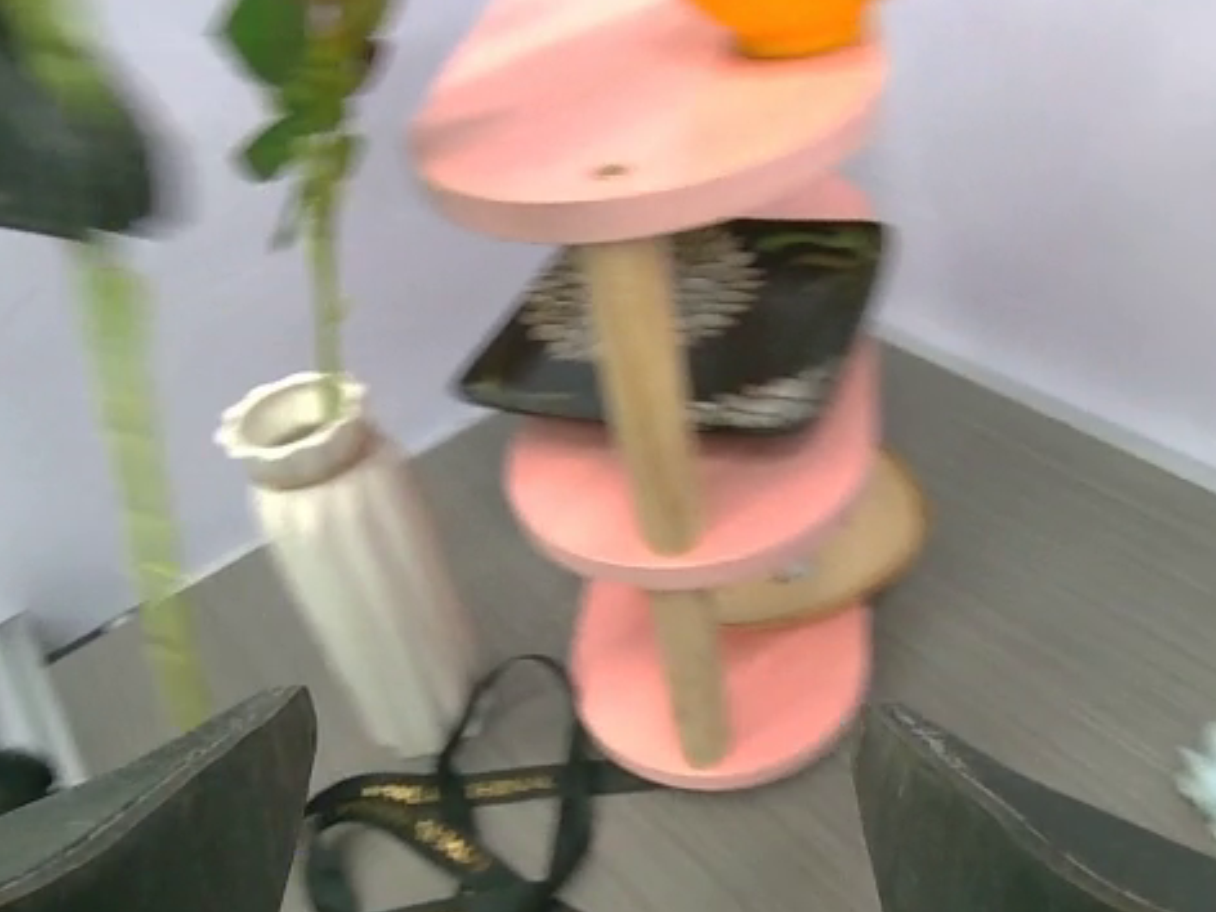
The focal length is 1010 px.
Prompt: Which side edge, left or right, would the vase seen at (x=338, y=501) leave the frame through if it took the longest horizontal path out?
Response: right

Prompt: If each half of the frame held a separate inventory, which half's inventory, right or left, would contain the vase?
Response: left

